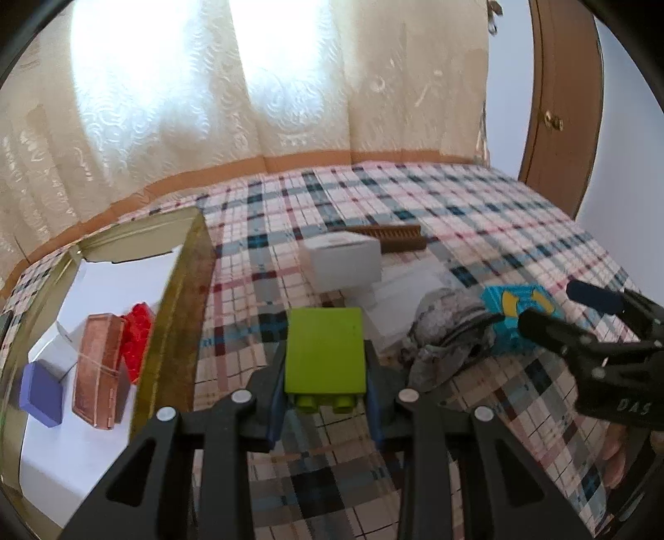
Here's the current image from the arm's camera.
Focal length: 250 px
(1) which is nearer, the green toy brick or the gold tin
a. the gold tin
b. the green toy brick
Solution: b
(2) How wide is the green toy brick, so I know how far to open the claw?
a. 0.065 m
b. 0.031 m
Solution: b
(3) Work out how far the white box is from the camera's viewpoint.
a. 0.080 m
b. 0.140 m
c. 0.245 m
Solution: b
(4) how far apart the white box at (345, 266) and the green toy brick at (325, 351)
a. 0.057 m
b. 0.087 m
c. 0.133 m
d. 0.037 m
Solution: a
